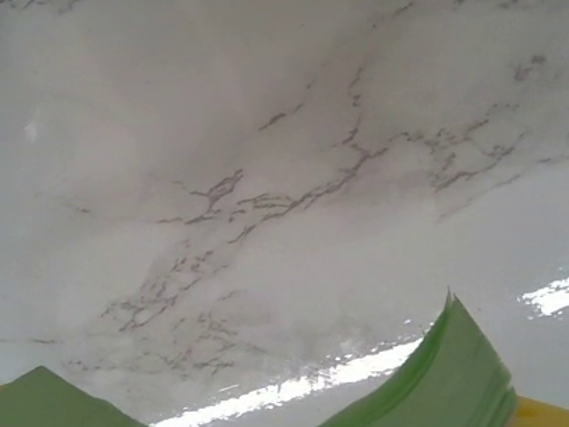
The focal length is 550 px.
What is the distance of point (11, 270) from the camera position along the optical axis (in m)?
0.19

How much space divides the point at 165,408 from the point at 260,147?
0.331 feet

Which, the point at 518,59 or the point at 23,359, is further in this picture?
the point at 23,359

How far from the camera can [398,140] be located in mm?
156

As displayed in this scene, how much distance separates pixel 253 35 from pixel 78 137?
0.07 meters

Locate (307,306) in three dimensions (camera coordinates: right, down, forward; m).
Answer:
(0.007, 0.029, 0.175)

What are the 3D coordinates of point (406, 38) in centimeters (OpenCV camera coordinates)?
(3.3, -4.8, 14.8)

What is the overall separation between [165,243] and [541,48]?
4.85 inches

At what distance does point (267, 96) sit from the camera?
0.16 m

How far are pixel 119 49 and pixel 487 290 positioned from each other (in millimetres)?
131

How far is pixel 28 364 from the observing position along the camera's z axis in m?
0.20

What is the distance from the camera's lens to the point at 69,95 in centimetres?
16.9

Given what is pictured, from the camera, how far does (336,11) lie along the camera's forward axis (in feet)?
0.49

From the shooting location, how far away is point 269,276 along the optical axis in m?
0.17

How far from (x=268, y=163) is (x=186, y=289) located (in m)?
0.05

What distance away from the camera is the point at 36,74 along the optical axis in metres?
0.17

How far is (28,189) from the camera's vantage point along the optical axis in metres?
0.18

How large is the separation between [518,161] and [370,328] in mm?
66

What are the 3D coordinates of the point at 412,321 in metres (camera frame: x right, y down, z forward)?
(0.039, 0.033, 0.170)
